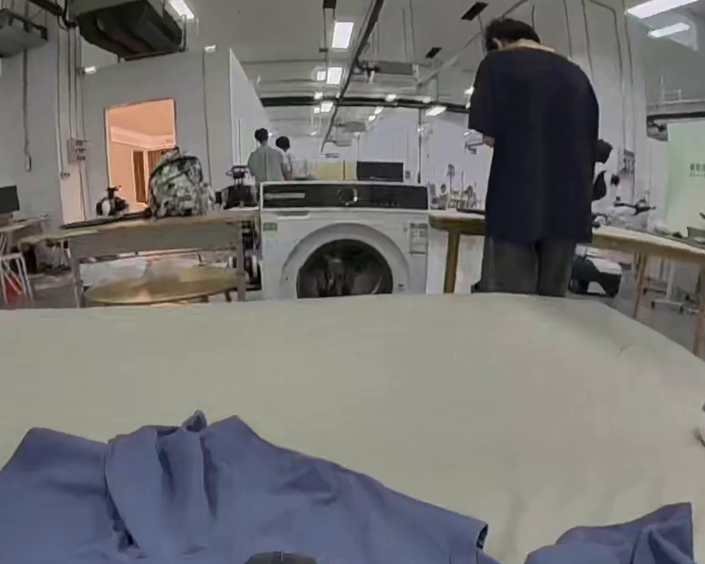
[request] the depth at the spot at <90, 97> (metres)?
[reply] Roughly 5.464m from the viewpoint.
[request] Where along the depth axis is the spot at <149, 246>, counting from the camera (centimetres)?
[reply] I'd say 155.6cm.
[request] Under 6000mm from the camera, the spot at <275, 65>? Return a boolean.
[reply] False
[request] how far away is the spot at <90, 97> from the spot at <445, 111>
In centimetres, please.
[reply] Somewhere around 647.1cm.
